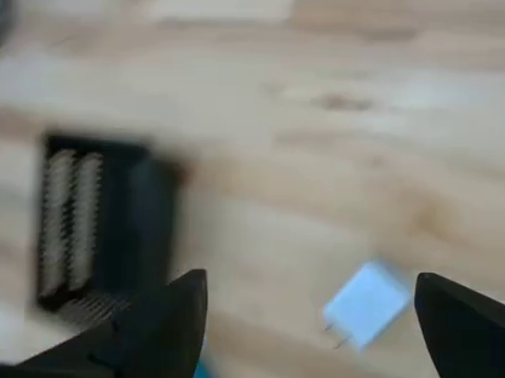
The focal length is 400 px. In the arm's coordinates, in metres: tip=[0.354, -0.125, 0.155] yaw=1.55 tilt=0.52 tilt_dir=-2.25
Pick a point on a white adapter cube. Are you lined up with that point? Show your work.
White adapter cube: at (374, 296)
Going straight down, the gripper lands at: (395, 237)
Gap right in the image ≈ -0.008 m
Gap up in the image ≈ -0.035 m
Image right, in the arm's axes = (cos(yaw), sin(yaw)) = (cos(1.55), sin(1.55)) = (0.021, 1.000)
Image up, in the arm's axes = (-sin(yaw), cos(yaw)) = (-1.000, 0.021)
Move = gap right × image right + gap up × image up = -0.008 × (0.021, 1.000) + (-0.035) × (-1.000, 0.021) = (0.035, -0.009) m
New position = tip + move = (0.354, -0.125) + (0.035, -0.009) = (0.389, -0.134) m
Length of the move = √(0.035² + (-0.009)²) = 0.036 m
Lined up (within 0.02 m)? 0.036 ≥ 0.02, so no
